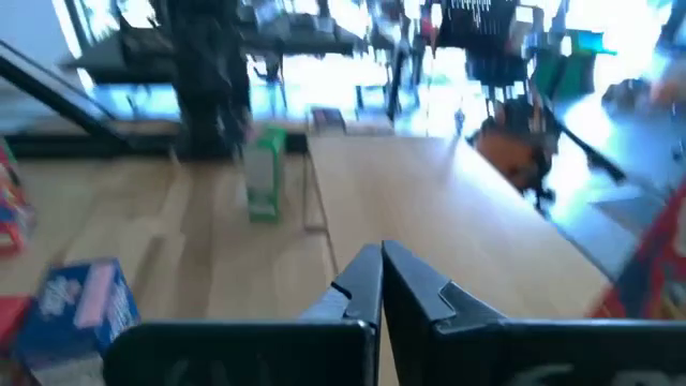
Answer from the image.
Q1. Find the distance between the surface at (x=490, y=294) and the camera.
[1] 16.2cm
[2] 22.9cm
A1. 2

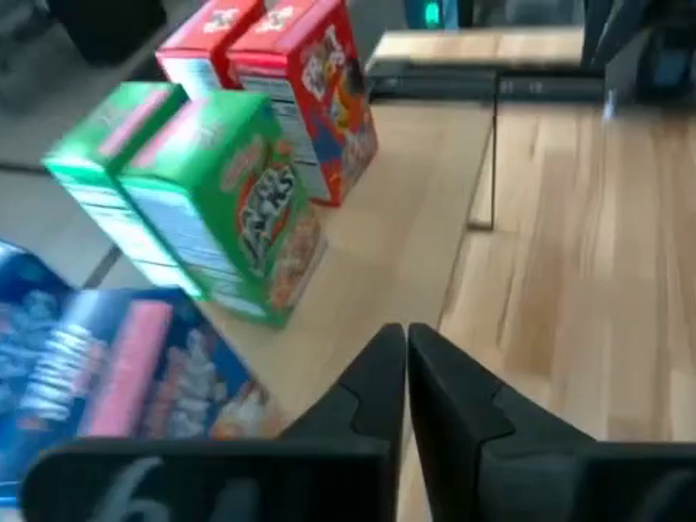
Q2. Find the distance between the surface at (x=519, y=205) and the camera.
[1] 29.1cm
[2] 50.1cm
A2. 2

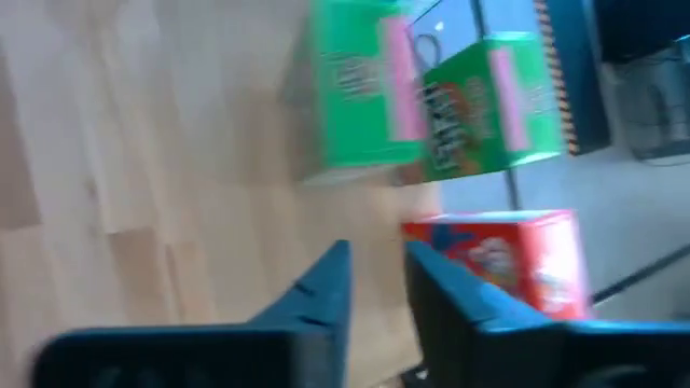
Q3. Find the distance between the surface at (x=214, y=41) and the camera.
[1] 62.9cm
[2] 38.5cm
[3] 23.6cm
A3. 3

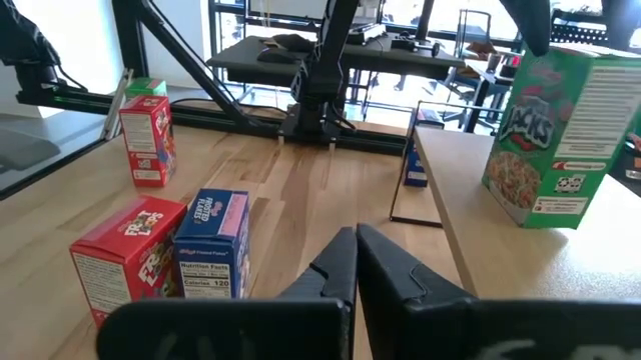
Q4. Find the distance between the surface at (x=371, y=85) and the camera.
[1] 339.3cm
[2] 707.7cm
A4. 1

